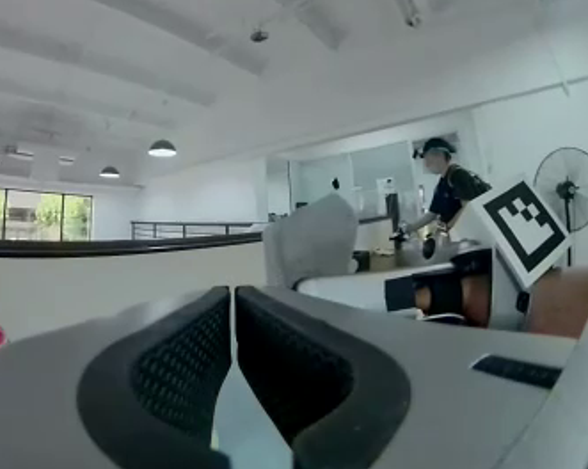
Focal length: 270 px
how much farther the spot at (125, 38) is than the spot at (52, 304): 2.07 m.
depth gap the spot at (379, 38) vs the spot at (285, 237): 2.95 m.
sensor-to-spot at (127, 20) distance: 2.22 m.
distance camera to the spot at (398, 134): 4.67 m.
camera range to the spot at (311, 86): 3.80 m.
dist the spot at (125, 38) to the spot at (127, 20): 0.40 m.
